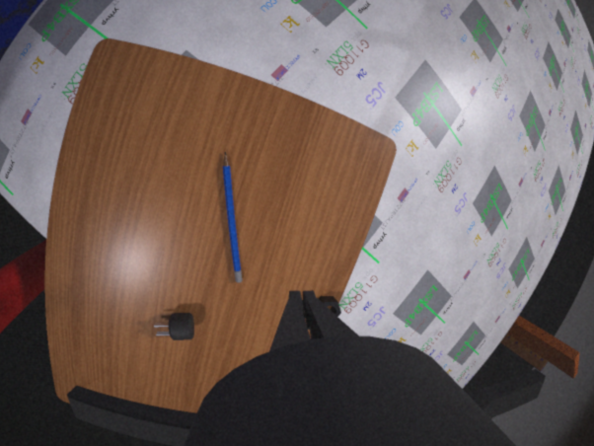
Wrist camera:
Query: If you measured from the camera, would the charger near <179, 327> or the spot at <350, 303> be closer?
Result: The charger near <179, 327>
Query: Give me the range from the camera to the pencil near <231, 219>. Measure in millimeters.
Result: Approx. 299 millimeters
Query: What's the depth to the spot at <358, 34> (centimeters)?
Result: Approx. 29.3 centimeters
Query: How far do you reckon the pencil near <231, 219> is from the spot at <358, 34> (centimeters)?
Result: Approx. 27.3 centimeters
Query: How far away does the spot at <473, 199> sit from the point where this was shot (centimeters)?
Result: Approx. 40.1 centimeters
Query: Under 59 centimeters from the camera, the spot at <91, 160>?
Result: Yes
